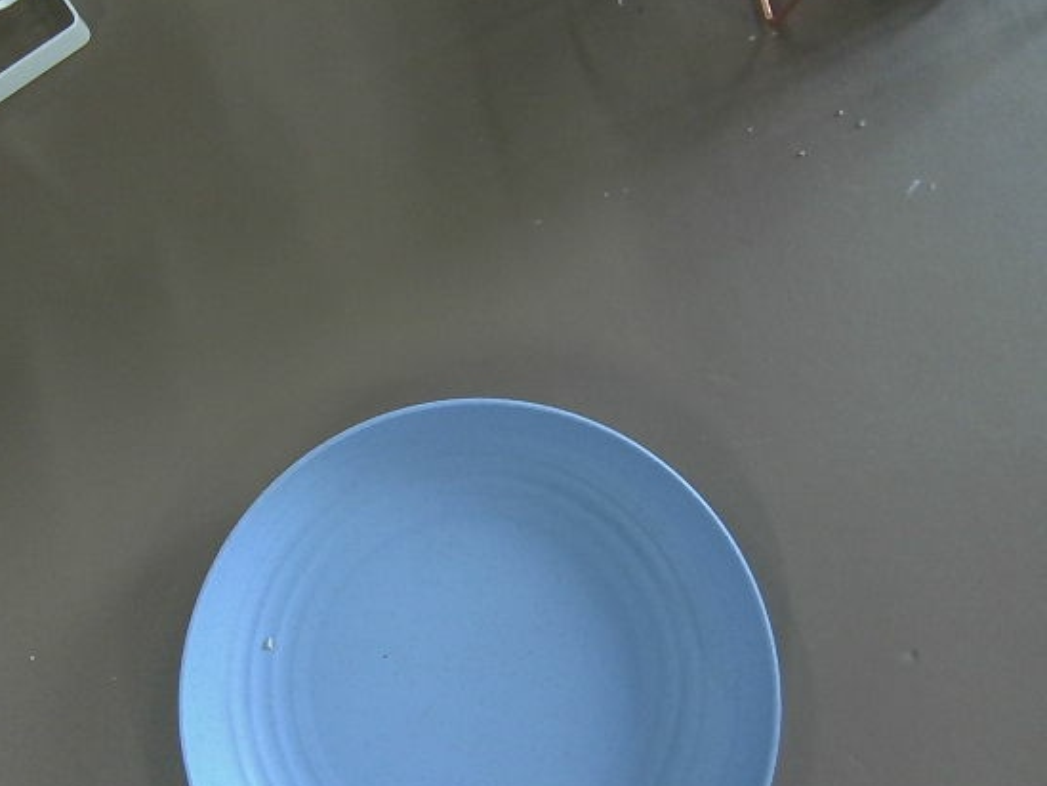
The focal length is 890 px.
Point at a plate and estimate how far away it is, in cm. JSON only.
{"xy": [481, 640], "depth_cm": 35.8}
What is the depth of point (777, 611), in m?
0.366
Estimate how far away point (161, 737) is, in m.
0.355
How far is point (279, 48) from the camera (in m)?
0.377
